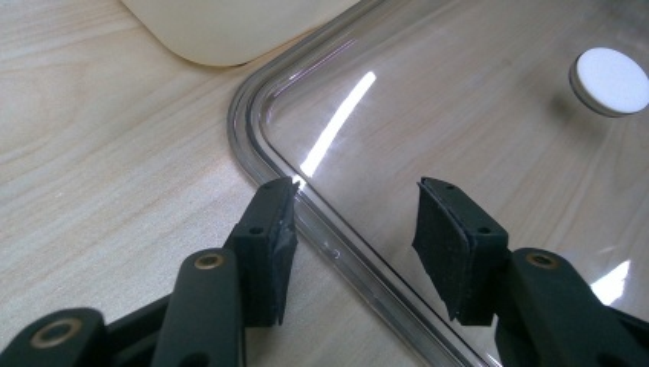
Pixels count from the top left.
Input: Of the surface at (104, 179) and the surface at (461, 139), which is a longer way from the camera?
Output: I'd go with the surface at (461, 139).
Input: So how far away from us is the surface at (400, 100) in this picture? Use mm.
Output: The depth is 151 mm.
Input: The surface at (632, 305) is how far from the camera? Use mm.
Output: Around 130 mm.
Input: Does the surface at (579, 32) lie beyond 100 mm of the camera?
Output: yes
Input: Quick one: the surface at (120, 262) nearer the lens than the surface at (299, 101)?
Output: yes
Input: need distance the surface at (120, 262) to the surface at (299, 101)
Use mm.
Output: 86 mm or so.
